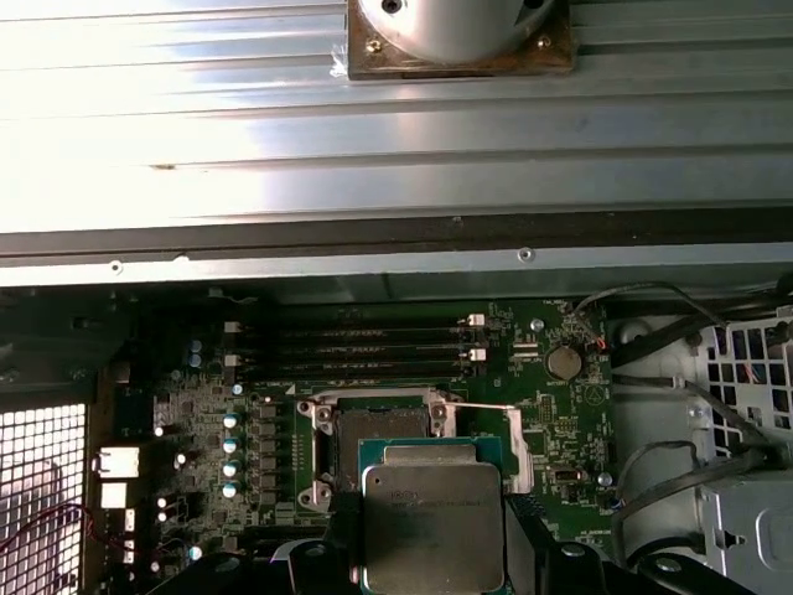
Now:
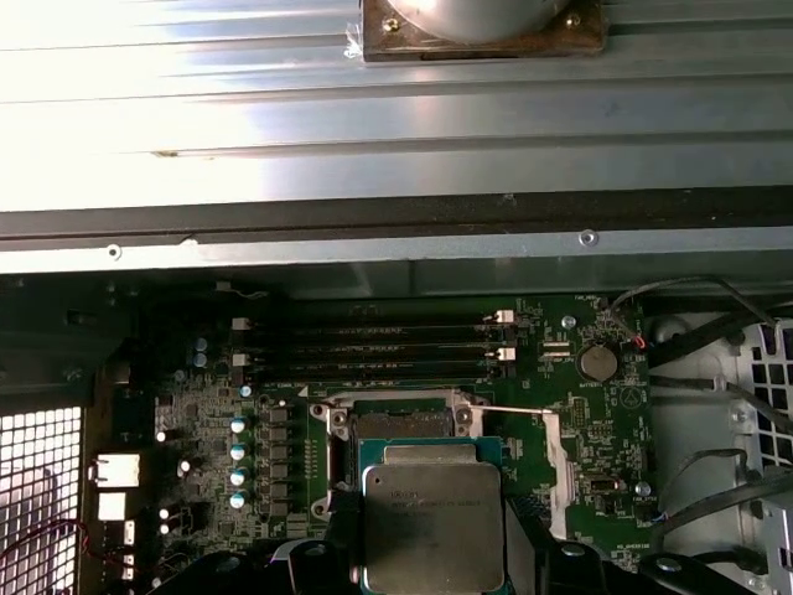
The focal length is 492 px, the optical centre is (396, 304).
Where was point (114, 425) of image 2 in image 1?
[115, 421]
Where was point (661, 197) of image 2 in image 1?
[589, 219]
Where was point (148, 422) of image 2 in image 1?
[146, 418]
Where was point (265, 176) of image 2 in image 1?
[257, 189]
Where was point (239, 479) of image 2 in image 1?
[231, 470]
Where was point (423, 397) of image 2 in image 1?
[401, 394]
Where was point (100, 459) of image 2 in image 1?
[103, 452]
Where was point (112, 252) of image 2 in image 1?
[114, 267]
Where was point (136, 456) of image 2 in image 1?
[136, 449]
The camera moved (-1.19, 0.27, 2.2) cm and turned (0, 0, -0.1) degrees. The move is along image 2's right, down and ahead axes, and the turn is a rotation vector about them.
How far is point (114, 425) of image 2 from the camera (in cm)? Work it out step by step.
Same point in image 1: (115, 421)
Lens distortion: small
Corrected for the turn = (115, 421) rotated by (0, 0, 0.1) degrees = (115, 421)
Shift in y = 421 - 425 = -4 px, too small to triangulate
Depth ≈ 27.1 cm
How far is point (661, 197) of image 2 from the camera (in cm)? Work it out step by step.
Same point in image 1: (589, 219)
Lens distortion: small
Corrected for the turn = (589, 219) rotated by (0, 0, 0.1) degrees = (589, 219)
Shift in x = 589 - 661 = -72 px
Pixels from centre = 589 - 396 = 193 px
Depth = (focal length * move right - pixels from centre * move ahead) / shift = (492 * (-1.19) - 193 * 2.2) / (-72) = (-585.48 - 424.6) / (-72) = -1010.08 / (-72) = 14.0 cm
